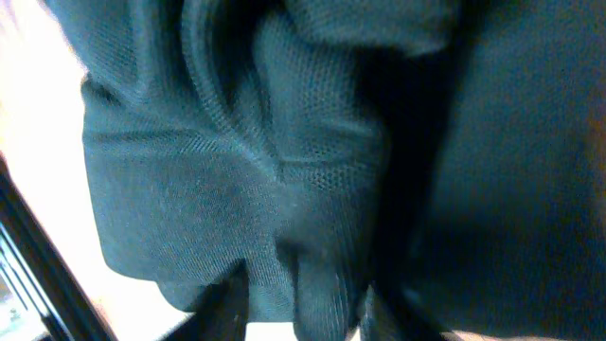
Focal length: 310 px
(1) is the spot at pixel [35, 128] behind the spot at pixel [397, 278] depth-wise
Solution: Yes
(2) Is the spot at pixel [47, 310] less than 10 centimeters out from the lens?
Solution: No
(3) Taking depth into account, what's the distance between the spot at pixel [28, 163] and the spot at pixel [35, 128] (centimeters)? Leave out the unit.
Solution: 3.7
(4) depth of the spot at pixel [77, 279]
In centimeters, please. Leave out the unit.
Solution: 24.8
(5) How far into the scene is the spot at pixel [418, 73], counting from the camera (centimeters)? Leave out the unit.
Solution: 9.0
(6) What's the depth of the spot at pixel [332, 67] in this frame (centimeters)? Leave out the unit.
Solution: 7.5
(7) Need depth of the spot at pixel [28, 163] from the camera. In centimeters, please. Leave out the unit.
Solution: 24.6
